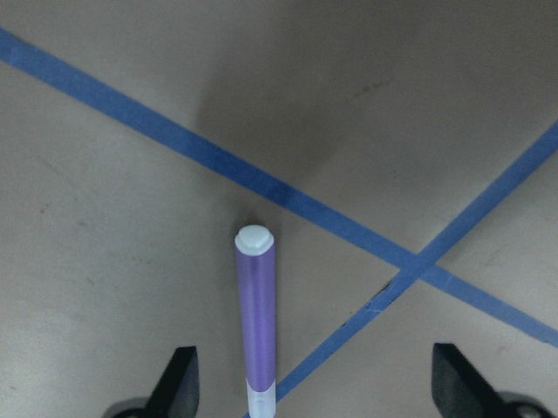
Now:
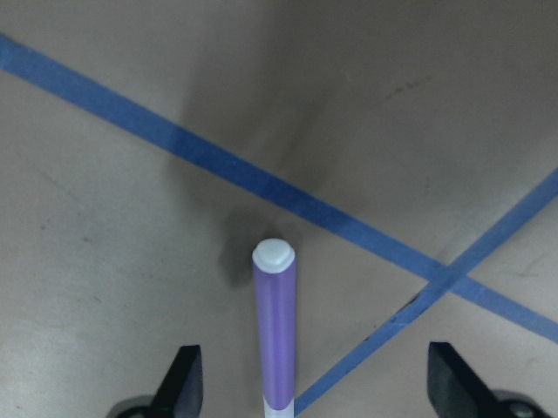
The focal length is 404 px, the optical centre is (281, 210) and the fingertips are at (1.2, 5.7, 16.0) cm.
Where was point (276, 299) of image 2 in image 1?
[256, 281]
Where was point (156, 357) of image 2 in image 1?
[145, 339]
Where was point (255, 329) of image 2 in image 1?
[238, 313]
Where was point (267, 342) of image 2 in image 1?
[248, 323]
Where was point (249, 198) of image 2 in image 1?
[233, 187]
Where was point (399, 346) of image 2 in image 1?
[375, 332]
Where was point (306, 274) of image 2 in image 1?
[285, 260]
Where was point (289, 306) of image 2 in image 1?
[269, 289]
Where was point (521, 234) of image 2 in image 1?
[484, 225]
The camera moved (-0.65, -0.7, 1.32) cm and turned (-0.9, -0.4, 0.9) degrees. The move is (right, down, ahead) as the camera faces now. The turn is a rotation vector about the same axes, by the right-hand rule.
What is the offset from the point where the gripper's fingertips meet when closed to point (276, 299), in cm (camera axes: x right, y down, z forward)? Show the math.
In image 1: (256, 281)
Lens distortion: small
With the camera's turn undone = (256, 281) rotated by (0.9, 0.4, -0.9) degrees = (260, 275)
Shift in y = 275 - 299 = -24 px
Pixels from centre = 275 - 210 = 65 px
Depth = (focal length * move down - pixels from centre * move ahead) / shift = (404 * (-0.7) - 65 * 1.32) / (-24) = (-282.8 - 85.8) / (-24) = -368.6 / (-24) = 15.4 cm
Right of the camera = (x - centre x) * depth / focal length = (276 - 281) * 15.4 / 404 = -0.2 cm
Down from the camera = (y - centre y) * depth / focal length = (299 - 210) * 15.4 / 404 = 3.4 cm
From the fingertips = (right, down, depth) - fingertips = (-0.2, 3.4, 15.4) - (1.2, 5.7, 16.0) = (-1.4, -2.3, -0.6) cm
Would closing now pinch that exact spot? no
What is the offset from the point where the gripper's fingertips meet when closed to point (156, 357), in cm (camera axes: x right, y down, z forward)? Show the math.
In image 1: (145, 339)
Lens distortion: small
With the camera's turn undone = (145, 339) rotated by (0.9, 0.4, -0.9) degrees = (151, 334)
Shift in y = 334 - 357 = -23 px
Pixels from centre = 334 - 210 = 124 px
Depth = (focal length * move down - pixels from centre * move ahead) / shift = (404 * (-0.7) - 124 * 1.32) / (-23) = (-282.8 - 163.68) / (-23) = -446.48 / (-23) = 19.4 cm
Right of the camera = (x - centre x) * depth / focal length = (156 - 281) * 19.4 / 404 = -6.0 cm
Down from the camera = (y - centre y) * depth / focal length = (357 - 210) * 19.4 / 404 = 7.1 cm
From the fingertips = (right, down, depth) - fingertips = (-6.0, 7.1, 19.4) - (1.2, 5.7, 16.0) = (-7.2, 1.4, 3.4) cm
Would closing now pinch that exact spot? no
